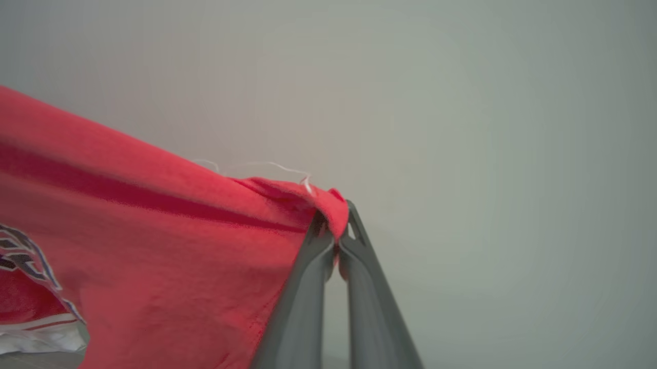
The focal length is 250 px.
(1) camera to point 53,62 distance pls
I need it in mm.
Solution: 204 millimetres
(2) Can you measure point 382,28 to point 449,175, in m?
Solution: 0.110 metres
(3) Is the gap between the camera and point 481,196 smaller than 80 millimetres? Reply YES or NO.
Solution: NO
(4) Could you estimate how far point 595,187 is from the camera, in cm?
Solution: 16.9 centimetres
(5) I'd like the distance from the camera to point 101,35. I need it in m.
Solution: 0.182 metres
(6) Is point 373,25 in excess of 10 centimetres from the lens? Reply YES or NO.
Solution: YES
